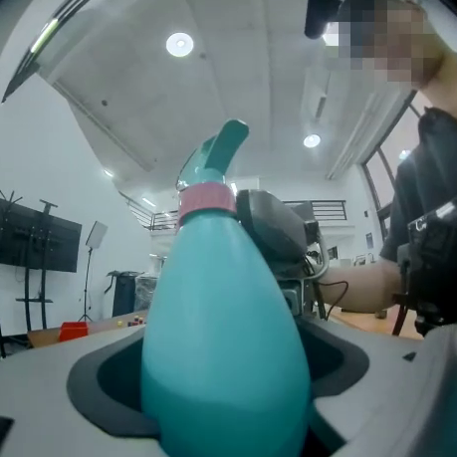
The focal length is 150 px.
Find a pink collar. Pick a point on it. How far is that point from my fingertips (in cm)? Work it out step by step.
Where the fingertips would meet: at (233, 319), depth ≈ 11.0 cm
Pink collar: at (207, 201), depth ≈ 7.3 cm
Ahead = object depth - fingertip depth = 7.3 - 11.0 = -3.7 cm
Right of the fingertips ≈ -1.6 cm
Down from the fingertips ≈ -7.8 cm
Distance = √(ahead² + right² + down²) = √((-3.7)² + (-1.6)² + (-7.8)²) = 8.8 cm
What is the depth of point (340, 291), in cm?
22.0
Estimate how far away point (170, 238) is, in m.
4.310
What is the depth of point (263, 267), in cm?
6.0
